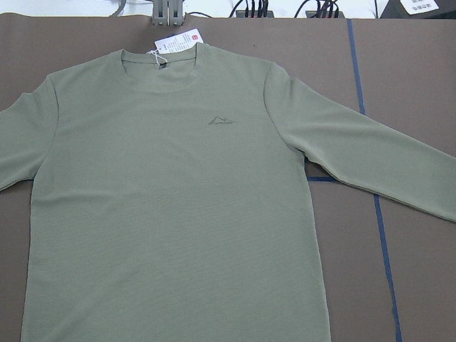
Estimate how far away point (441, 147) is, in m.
0.932
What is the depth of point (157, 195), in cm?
88.3
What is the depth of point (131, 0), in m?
1.198
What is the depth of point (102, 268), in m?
0.829
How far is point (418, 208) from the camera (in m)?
0.879
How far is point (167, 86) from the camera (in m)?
0.972
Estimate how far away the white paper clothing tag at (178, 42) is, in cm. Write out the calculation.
Edge pixels: (156, 49), (200, 35)
Physical size ≈ 10.3 cm
Size in the image = √((200 - 156)² + (49 - 35)²) = 46 px
Focal length ≈ 460 px
Depth = focal length · physical size / size in the image = 460 · 10.3 / 46 = 103.0 cm
